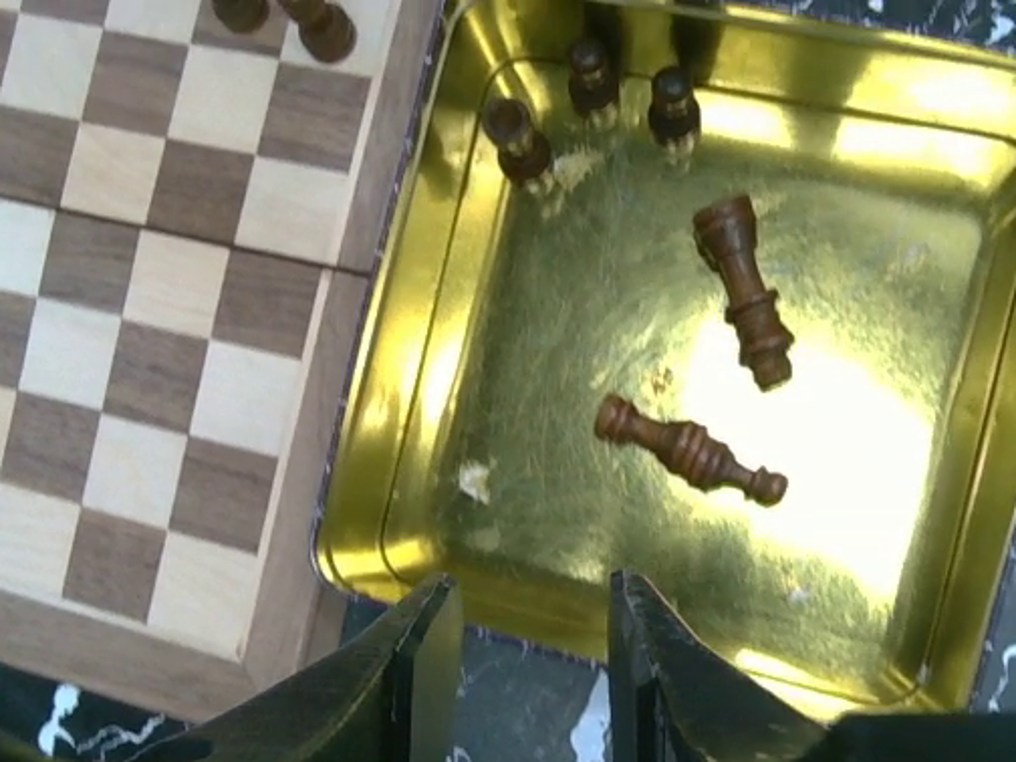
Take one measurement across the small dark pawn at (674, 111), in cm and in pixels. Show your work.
True size ≈ 2.5 cm
Edge pixels: (674, 65), (674, 148)
Apparent size = 148 - 65 = 83 px
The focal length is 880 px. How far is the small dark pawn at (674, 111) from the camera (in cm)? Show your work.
Depth = focal length × true size / apparent size = 880 × 2.5 / 83 = 26.5 cm
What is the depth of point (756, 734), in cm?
7.8
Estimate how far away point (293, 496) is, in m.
0.260
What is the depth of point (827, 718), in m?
0.246
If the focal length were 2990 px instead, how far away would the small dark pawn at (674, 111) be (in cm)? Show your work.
Depth = focal length × true size / apparent size = 2990 × 2.5 / 83 = 90.1 cm
